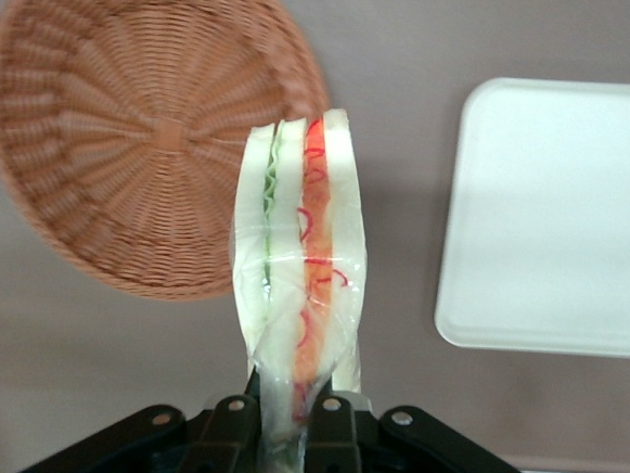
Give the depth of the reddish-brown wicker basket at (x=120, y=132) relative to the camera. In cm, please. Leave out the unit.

39.5

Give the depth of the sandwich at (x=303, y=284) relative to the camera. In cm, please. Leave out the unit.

14.5

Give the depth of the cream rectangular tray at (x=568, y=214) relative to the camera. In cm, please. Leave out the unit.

40.0

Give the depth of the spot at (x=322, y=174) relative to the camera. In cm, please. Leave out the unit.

17.0

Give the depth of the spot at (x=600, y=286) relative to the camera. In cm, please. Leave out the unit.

42.1

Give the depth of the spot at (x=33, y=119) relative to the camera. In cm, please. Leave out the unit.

38.0

